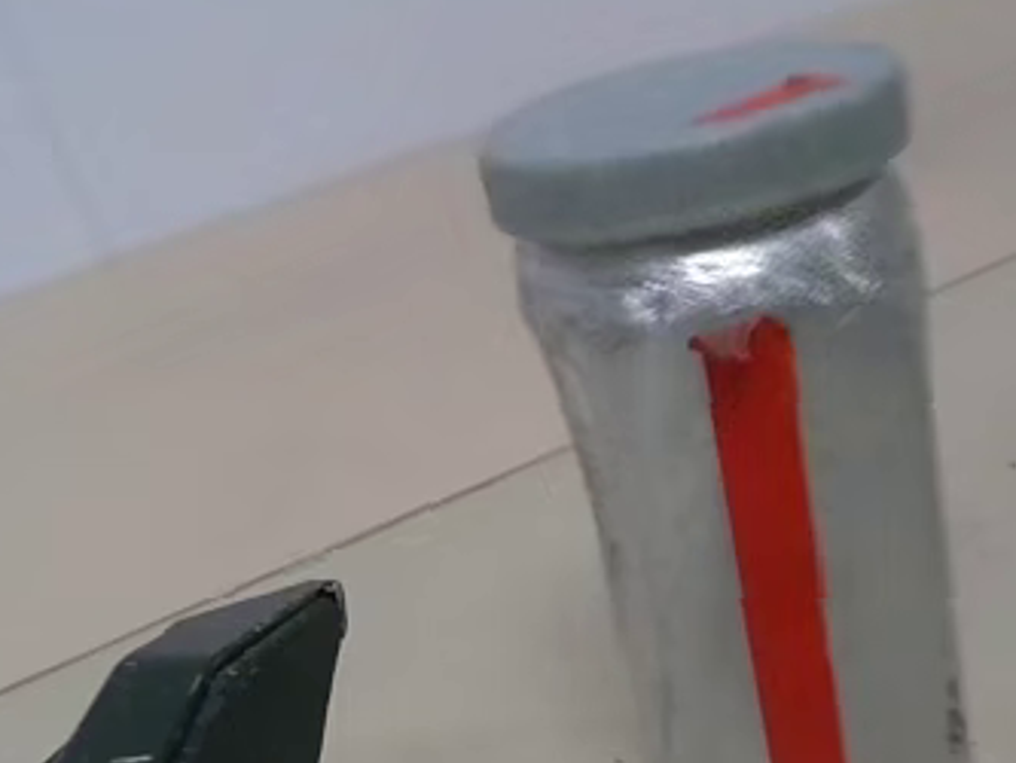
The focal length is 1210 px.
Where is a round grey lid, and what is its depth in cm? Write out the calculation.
Location: (709, 138)
Edge pixels: (487, 187), (905, 97)
Apparent size = sqrt((905 - 487)**2 + (187 - 97)**2) = 428 px
Real size ~ 4.6 cm
Distance from the camera = focal length * real size / apparent size = 1210 * 4.6 / 428 = 13.0 cm
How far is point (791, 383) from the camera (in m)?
0.130
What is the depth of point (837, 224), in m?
0.126
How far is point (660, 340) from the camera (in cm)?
12.9
